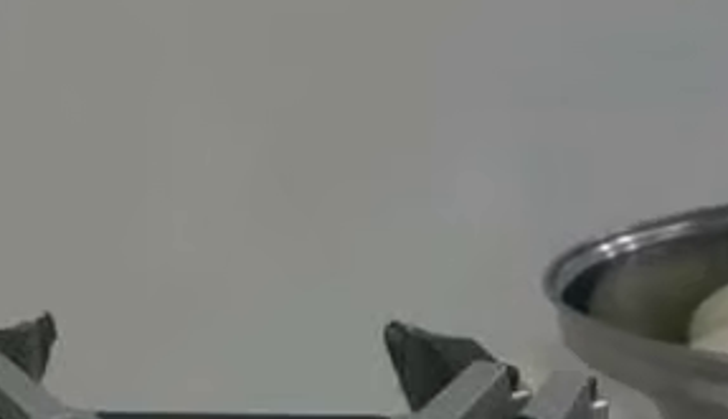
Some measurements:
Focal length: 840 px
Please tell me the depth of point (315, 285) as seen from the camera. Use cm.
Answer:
About 67.0 centimeters.
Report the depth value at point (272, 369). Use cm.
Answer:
Its depth is about 67.6 centimeters.
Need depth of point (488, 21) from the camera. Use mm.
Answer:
Maybe 660 millimeters.
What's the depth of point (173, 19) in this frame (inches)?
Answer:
24.4 inches.
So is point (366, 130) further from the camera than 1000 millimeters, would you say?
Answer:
no
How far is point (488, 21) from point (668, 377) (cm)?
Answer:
Somewhere around 40.2 centimeters.
